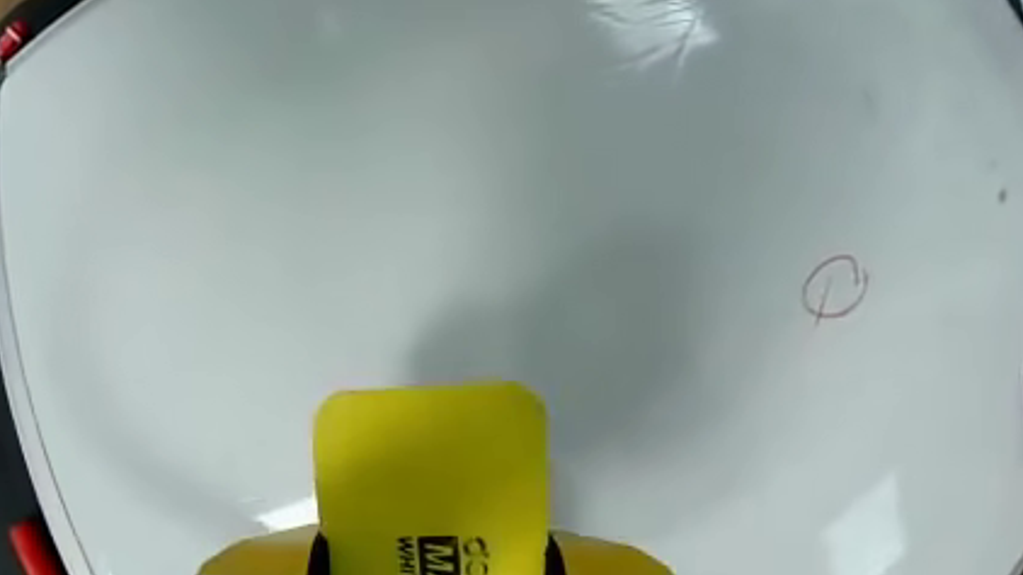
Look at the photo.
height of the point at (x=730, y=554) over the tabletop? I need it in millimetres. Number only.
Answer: 0
